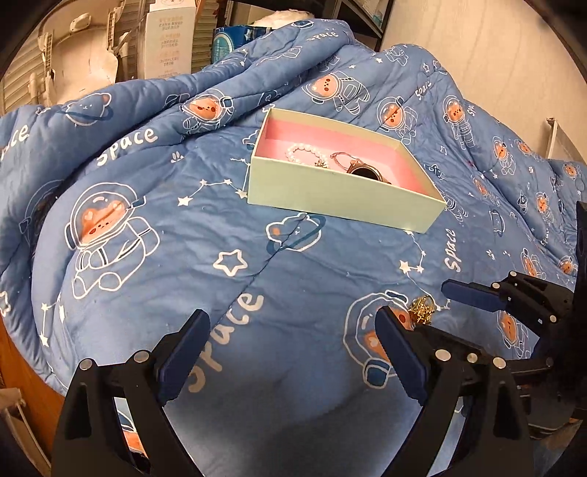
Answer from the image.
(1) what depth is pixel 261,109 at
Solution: Depth: 30.5 centimetres.
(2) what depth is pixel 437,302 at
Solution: Depth: 16.6 centimetres.
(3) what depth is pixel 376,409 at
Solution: Depth: 10.0 centimetres.
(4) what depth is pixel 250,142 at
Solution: Depth: 27.1 centimetres.
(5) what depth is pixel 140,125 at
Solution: Depth: 19.1 centimetres.
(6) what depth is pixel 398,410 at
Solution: Depth: 9.9 centimetres.
